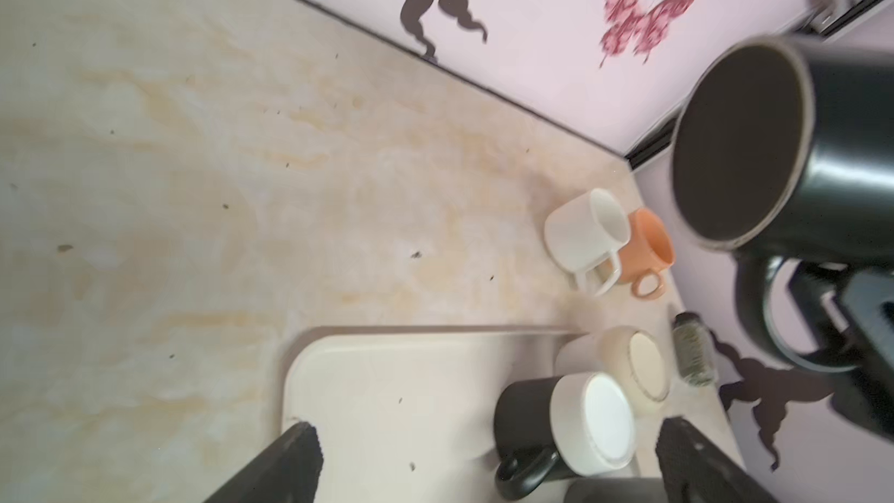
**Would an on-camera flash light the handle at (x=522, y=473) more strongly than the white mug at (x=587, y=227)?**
Yes.

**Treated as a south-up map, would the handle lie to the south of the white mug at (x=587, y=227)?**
No.

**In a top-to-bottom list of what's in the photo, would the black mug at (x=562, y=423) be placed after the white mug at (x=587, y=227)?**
Yes.

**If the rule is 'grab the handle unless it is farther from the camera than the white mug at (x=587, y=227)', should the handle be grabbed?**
Yes.

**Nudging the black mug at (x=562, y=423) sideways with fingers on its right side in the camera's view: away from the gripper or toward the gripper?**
Toward the gripper.

